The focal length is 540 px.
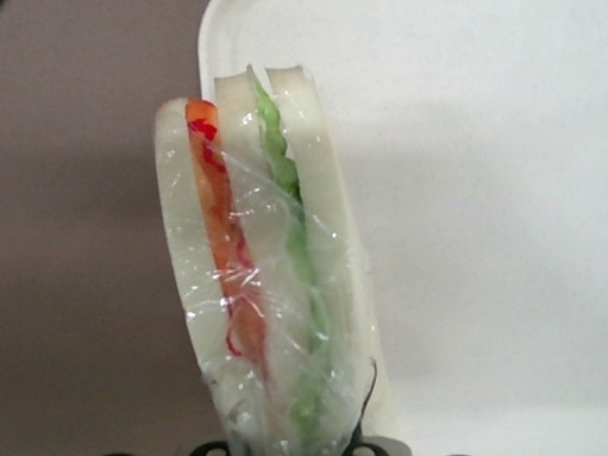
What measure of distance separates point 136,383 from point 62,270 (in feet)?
0.225

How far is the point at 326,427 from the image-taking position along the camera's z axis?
0.108m

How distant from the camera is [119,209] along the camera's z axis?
0.855 feet

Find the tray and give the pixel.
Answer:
(566, 245)

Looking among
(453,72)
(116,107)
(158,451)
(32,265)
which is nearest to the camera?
(453,72)

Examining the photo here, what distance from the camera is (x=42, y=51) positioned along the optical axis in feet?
0.805

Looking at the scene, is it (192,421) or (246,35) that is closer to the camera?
(246,35)

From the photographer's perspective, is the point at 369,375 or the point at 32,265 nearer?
the point at 369,375

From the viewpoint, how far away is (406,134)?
0.748 feet

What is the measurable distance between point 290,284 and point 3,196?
0.697 ft

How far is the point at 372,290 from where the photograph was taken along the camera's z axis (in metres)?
0.248

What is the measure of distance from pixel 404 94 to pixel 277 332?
14.6 centimetres

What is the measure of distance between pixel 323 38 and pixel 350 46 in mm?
11

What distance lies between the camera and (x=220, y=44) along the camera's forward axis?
8.89 inches

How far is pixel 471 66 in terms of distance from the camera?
0.712ft

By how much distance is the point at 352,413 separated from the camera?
112mm

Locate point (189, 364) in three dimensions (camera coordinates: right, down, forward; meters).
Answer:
(-0.057, 0.069, 0.278)

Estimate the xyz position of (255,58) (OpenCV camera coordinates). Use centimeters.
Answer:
(-2.0, -7.0, 22.7)
